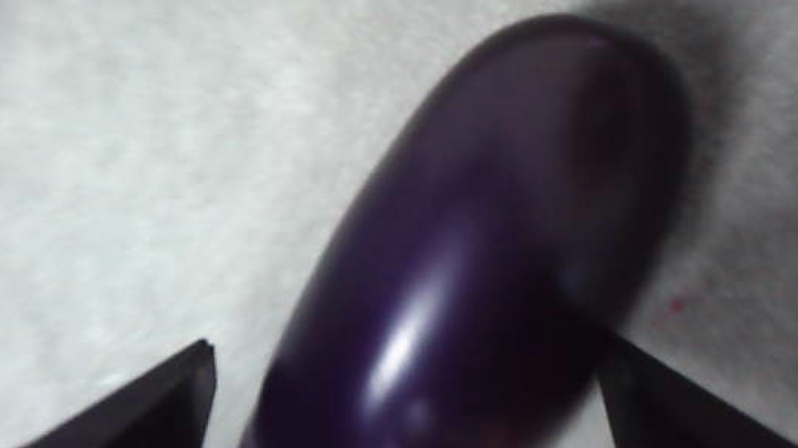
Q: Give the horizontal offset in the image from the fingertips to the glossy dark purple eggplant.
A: My estimate is 0.008 m right.
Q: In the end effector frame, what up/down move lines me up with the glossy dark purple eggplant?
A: Looks like 0.021 m up.
